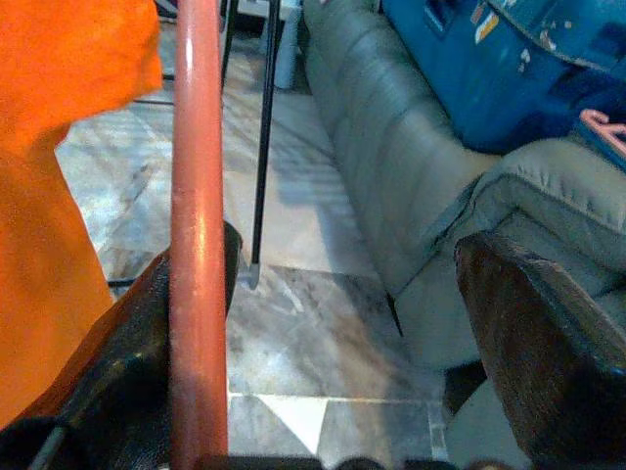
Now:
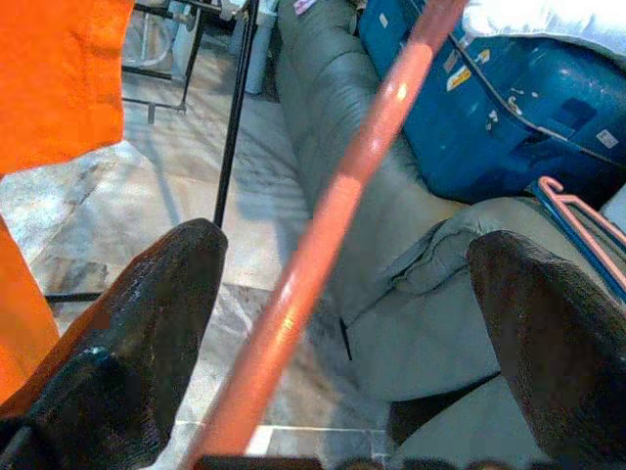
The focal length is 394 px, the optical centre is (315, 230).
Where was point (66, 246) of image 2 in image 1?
[124, 238]
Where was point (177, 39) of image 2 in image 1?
hidden
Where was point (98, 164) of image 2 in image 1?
[147, 164]
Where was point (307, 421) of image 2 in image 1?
[361, 393]
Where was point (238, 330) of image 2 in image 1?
[286, 308]
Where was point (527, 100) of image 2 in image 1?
[560, 32]
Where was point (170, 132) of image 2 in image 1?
hidden
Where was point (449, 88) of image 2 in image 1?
[477, 40]
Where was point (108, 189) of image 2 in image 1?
[157, 186]
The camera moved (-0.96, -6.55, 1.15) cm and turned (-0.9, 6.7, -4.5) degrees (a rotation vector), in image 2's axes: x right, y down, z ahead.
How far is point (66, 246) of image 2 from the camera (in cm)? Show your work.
Same point in image 1: (124, 238)
Lens distortion: small
Corrected for the turn = (124, 238) rotated by (0.9, -6.7, 4.5) degrees = (64, 214)
Shift in y = 214 - 246 = -32 px
Pixels from centre = 214 - 230 = -16 px
Depth = (focal length * move down - pixels from centre * move ahead) / shift = (394 * (-6.55) - (-16) * 1.15) / (-32) = (-2580.7 - (-18.4)) / (-32) = -2562.3 / (-32) = 80.1 cm
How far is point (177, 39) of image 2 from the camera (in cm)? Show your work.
Same point in image 1: hidden, so can't triangulate
Depth ~ 117.6 cm
